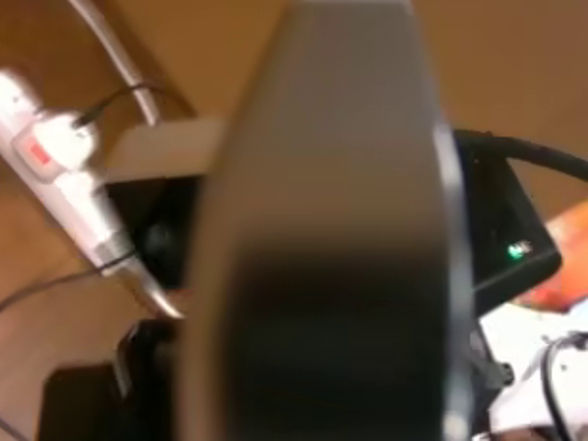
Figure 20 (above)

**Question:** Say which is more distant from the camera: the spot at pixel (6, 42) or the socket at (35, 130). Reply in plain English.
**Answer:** That would be the spot at pixel (6, 42).

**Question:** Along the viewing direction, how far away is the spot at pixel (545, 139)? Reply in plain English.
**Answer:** Estimated at 87.2 cm.

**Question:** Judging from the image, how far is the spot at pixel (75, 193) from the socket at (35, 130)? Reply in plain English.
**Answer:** It comes to 6.6 cm.

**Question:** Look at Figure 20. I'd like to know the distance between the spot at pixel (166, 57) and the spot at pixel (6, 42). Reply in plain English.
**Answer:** Around 30.3 cm, point to point.

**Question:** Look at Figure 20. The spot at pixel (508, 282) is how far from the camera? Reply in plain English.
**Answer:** Estimated at 24.0 cm.

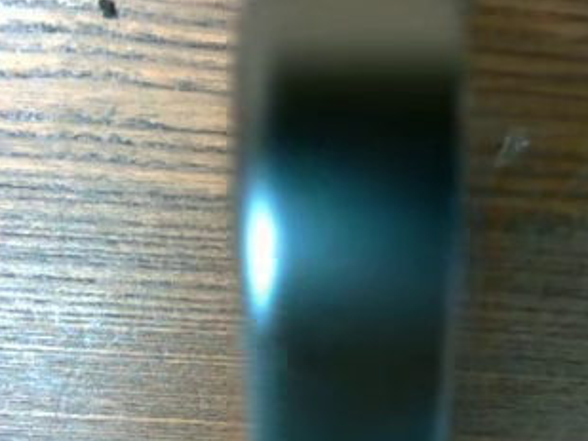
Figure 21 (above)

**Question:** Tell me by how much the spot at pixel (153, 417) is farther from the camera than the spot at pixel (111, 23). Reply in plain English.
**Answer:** 2.7 cm.

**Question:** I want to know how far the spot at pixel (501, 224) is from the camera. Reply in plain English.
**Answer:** It's roughly 9.5 cm from the lens.

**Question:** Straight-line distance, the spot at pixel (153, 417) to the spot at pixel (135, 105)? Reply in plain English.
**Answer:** Best guess: 5.7 cm.

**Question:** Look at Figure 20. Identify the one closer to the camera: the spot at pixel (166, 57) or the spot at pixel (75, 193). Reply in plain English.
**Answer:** The spot at pixel (75, 193), it seems.

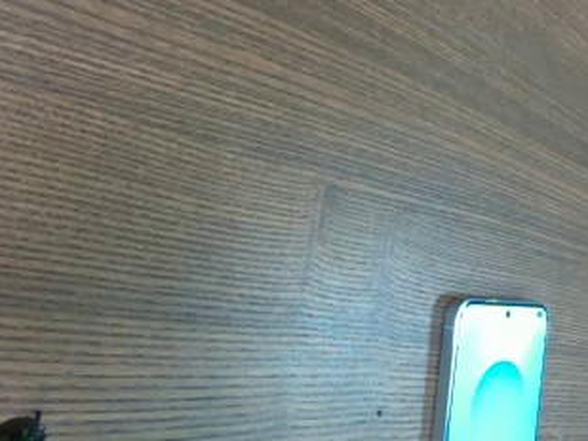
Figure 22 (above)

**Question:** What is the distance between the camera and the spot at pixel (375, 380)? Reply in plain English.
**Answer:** Maybe 22.3 cm.

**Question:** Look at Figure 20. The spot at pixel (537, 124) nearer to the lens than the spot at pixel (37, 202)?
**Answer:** No.

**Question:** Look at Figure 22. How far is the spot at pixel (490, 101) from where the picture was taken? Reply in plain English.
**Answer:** That's 26.4 cm.

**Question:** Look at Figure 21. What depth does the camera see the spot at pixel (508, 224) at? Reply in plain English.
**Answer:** The depth is 9.5 cm.

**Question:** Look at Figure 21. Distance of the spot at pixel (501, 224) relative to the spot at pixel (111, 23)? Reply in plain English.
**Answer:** Around 6.4 cm, point to point.

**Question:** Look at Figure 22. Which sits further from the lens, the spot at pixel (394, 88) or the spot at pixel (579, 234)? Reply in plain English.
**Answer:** The spot at pixel (579, 234), it's more distant.

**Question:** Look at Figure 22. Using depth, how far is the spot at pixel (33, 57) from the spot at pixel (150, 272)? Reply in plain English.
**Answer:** Roughly 6.0 cm.

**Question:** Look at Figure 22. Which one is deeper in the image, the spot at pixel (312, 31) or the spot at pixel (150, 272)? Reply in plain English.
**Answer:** The spot at pixel (312, 31), I'd say.

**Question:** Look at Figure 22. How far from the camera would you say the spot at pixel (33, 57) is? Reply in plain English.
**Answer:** That's 15.2 cm.

